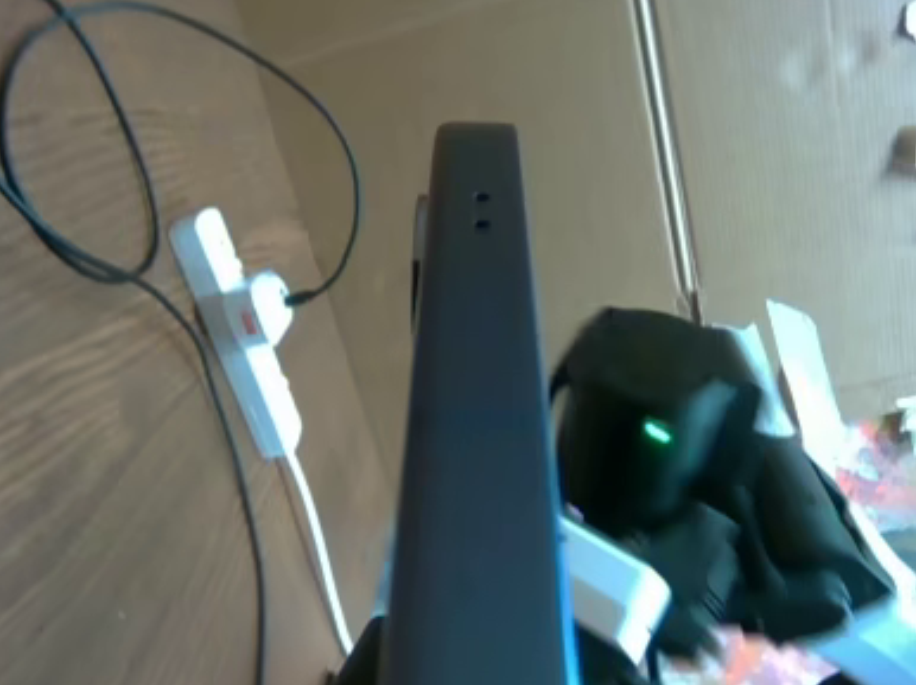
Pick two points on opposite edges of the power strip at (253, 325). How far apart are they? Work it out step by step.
Actual span ≈ 20.2 cm
Edges: (202, 210), (300, 430)
Apparent span = √((300 - 202)² + (430 - 210)²) = 241 px
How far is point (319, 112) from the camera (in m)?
0.929
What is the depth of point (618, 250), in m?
0.949
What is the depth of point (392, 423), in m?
1.037
